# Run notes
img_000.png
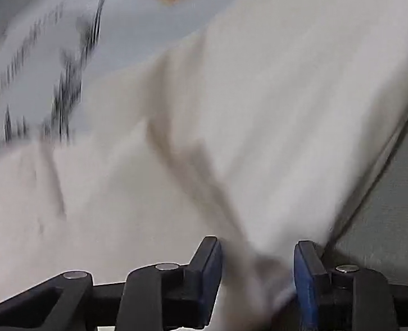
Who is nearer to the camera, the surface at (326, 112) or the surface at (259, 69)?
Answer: The surface at (326, 112)
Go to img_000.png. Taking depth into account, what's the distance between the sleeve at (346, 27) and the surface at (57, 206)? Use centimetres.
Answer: About 19.8 cm
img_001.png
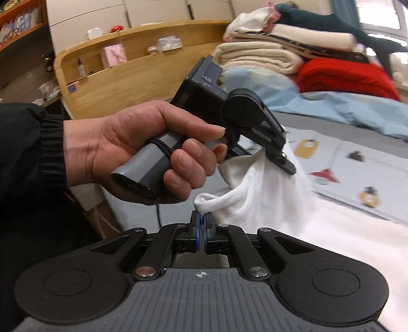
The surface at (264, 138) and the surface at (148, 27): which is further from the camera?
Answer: The surface at (148, 27)
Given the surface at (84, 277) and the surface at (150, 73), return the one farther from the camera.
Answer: The surface at (150, 73)
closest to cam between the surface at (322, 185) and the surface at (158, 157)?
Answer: The surface at (158, 157)
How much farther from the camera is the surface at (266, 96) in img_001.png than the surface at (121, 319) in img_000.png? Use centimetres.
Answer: 84.1 cm
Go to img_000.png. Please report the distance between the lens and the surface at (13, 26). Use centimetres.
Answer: About 41.1 cm
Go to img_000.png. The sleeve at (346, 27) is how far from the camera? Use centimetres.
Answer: About 19.9 cm
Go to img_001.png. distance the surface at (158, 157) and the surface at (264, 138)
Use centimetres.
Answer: About 13.7 cm
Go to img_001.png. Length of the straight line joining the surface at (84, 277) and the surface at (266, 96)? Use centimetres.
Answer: About 104.4 cm
